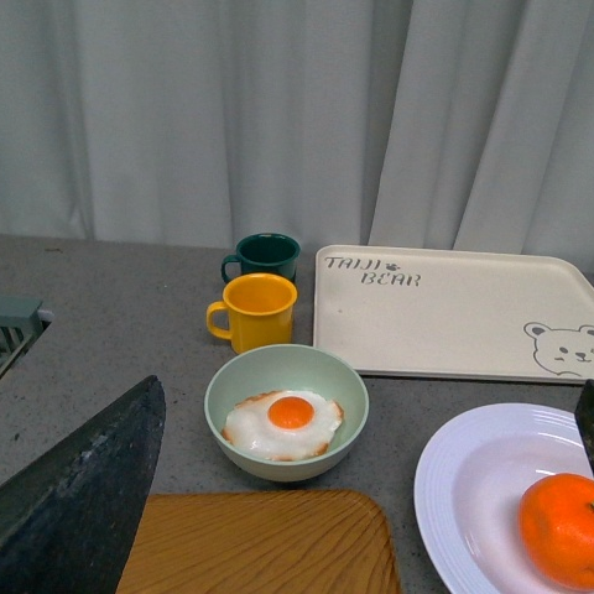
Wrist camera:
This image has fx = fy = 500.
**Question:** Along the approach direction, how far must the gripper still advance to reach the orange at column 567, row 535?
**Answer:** 4.8 in from the fingertips.

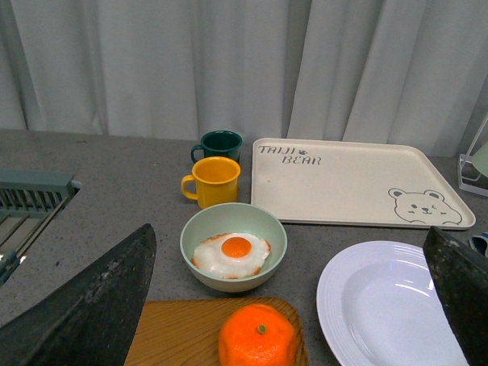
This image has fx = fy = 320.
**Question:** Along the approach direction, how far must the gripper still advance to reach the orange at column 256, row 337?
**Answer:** 3.8 in from the fingertips.

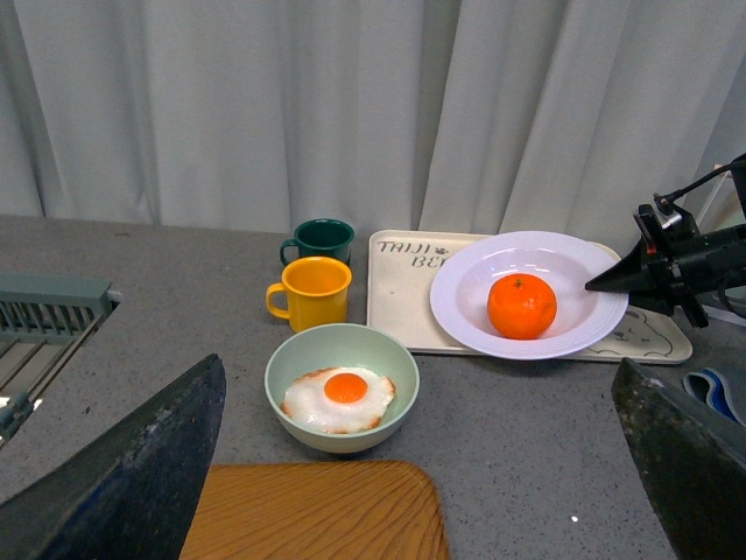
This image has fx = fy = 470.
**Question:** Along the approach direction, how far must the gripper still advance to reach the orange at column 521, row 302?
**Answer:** 14.0 in from the fingertips.

